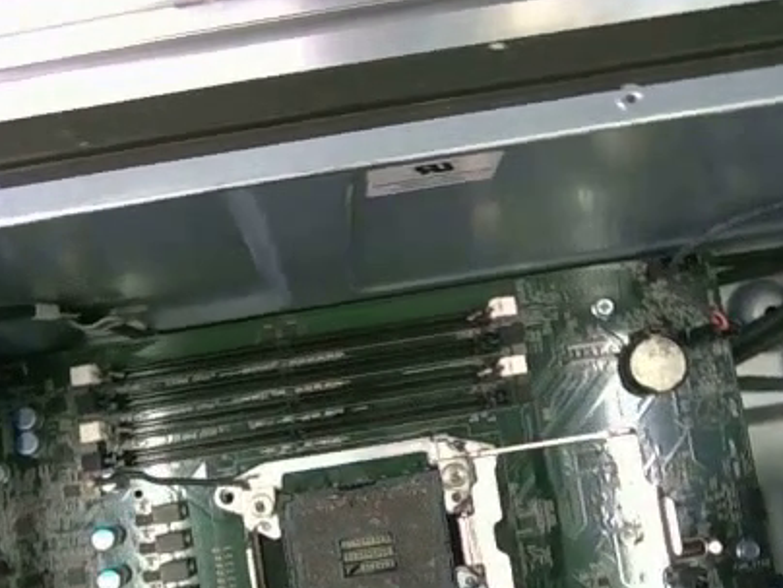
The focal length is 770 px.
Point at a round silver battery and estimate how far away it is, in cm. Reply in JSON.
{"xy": [654, 359], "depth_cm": 27.4}
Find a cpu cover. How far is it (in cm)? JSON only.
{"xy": [648, 495], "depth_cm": 27.6}
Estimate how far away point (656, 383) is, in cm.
27.4
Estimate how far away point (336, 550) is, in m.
0.272
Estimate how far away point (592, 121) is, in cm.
13.5
